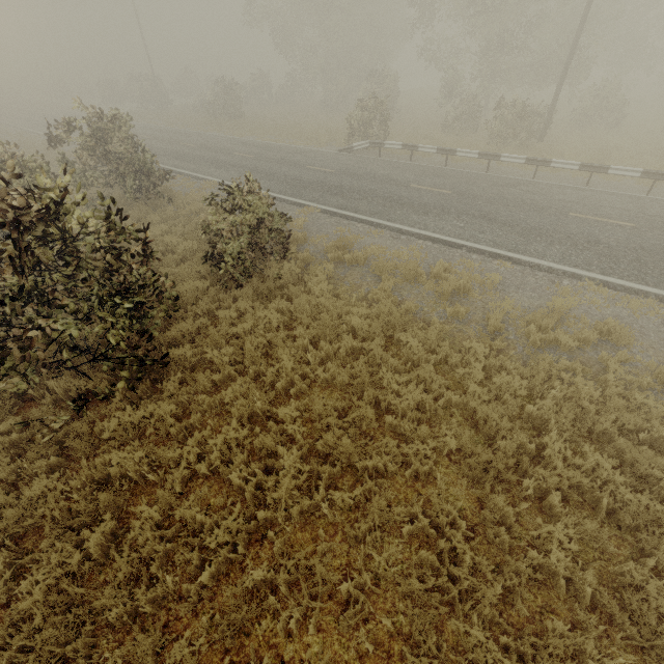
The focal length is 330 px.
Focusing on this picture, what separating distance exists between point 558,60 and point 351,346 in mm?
27231

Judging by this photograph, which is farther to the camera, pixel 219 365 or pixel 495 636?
pixel 219 365

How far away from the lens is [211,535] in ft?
14.5

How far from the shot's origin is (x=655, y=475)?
469cm

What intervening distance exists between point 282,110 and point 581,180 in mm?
29943

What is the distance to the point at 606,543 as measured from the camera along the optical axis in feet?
13.6

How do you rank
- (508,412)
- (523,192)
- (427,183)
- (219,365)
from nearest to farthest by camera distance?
(508,412) < (219,365) < (523,192) < (427,183)

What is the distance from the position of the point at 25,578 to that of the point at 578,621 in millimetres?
6678

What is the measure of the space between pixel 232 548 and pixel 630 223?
1354 centimetres

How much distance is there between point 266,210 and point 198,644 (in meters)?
7.69

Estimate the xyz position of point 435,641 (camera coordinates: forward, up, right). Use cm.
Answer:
(363, -339, 113)

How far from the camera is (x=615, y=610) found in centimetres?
377

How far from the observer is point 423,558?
4094 millimetres

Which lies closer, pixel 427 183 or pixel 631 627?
pixel 631 627

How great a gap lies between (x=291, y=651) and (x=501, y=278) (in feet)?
26.1

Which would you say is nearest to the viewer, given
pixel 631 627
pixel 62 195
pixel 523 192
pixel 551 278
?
pixel 631 627

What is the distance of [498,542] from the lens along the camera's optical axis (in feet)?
13.9

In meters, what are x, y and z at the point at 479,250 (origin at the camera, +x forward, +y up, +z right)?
(9.71, 2.38, 4.32)

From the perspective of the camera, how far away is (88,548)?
427 cm

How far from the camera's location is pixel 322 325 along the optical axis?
7.09 metres

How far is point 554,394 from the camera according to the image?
5867 mm

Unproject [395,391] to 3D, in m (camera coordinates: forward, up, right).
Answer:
(6.07, -1.09, 1.17)

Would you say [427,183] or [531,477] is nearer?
[531,477]
